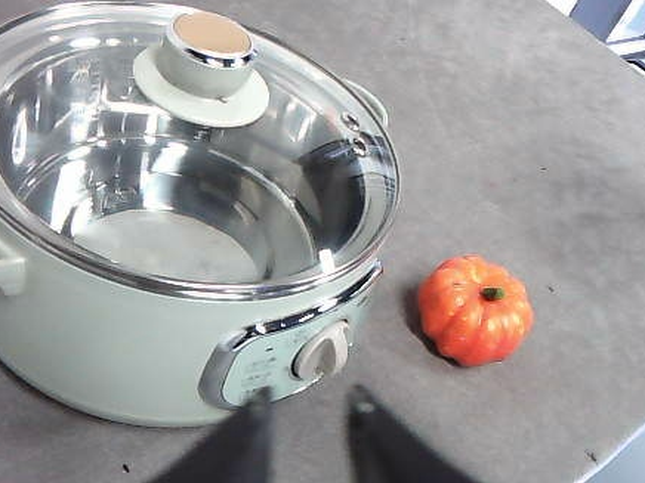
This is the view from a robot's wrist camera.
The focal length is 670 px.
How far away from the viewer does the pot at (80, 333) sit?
314 millimetres
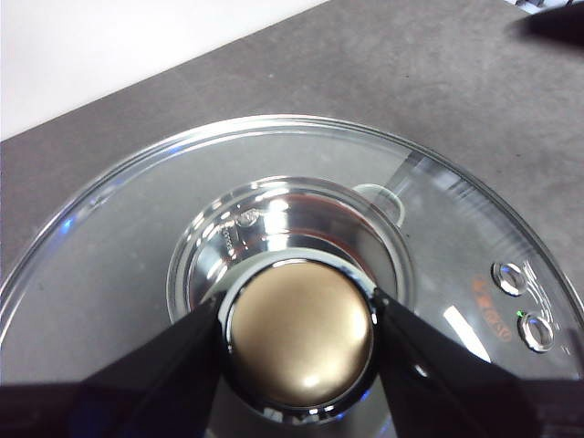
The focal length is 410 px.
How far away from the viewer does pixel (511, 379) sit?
73 millimetres
